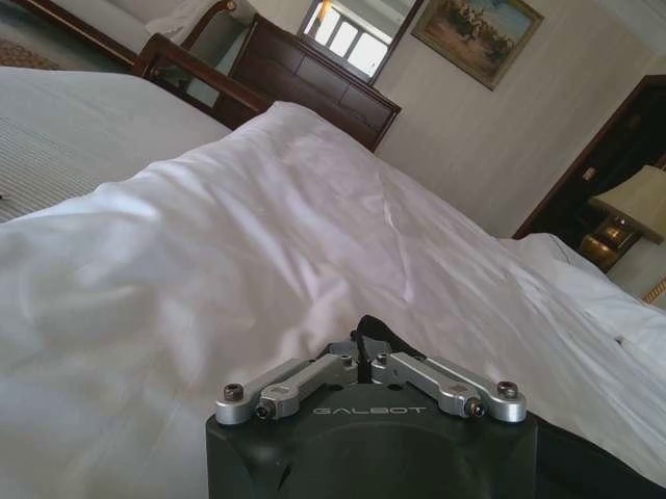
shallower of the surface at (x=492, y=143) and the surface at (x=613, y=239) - the surface at (x=613, y=239)
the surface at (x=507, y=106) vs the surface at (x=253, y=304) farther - the surface at (x=507, y=106)
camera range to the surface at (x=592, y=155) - 3.4 m
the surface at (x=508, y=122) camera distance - 3.4 m
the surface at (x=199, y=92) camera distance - 3.2 m
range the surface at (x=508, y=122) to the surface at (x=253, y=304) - 3.6 m
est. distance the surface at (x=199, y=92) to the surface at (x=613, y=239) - 3.1 m
